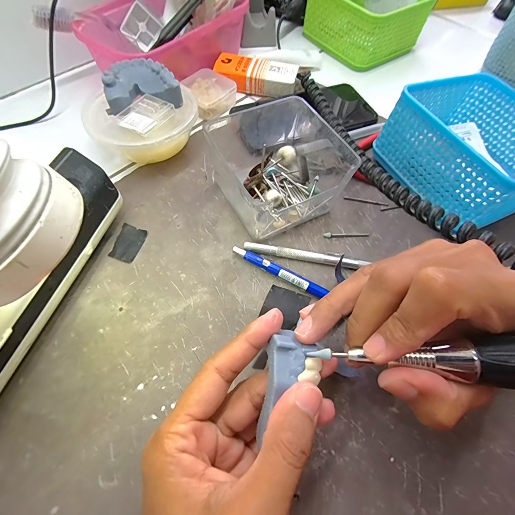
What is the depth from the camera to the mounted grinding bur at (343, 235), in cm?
25.9
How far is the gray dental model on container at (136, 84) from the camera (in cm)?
26.9
